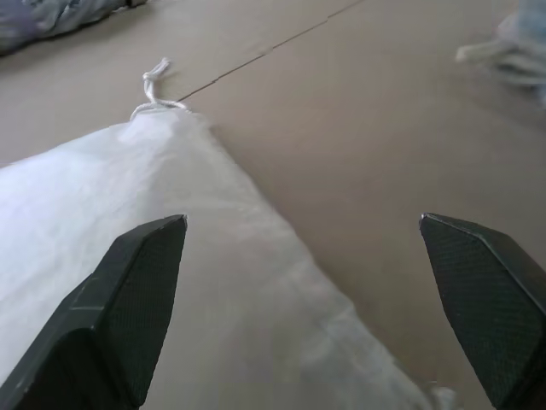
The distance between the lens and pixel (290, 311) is 12.4 cm.
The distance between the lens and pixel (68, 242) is 12.2 cm.
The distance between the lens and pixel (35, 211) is 13.4 cm.
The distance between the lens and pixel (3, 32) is 26.8 cm.
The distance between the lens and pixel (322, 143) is 19.1 cm.
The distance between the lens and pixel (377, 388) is 10.6 cm.
